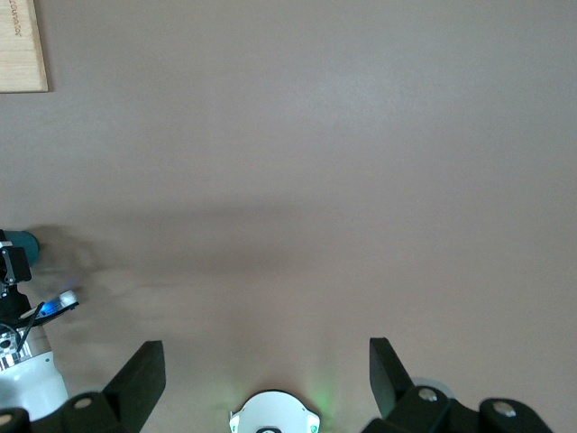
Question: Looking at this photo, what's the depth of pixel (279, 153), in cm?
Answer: Depth: 61.2 cm.

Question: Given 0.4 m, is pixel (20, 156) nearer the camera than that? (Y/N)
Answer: N

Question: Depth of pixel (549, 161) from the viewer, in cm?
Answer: It's about 60.0 cm away.

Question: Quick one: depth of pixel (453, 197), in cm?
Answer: It's roughly 61.9 cm from the lens.

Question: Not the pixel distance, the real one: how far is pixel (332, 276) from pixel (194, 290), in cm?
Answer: Estimated: 26.7 cm.

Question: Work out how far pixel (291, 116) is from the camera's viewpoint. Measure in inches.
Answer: Estimated at 23.5 in.

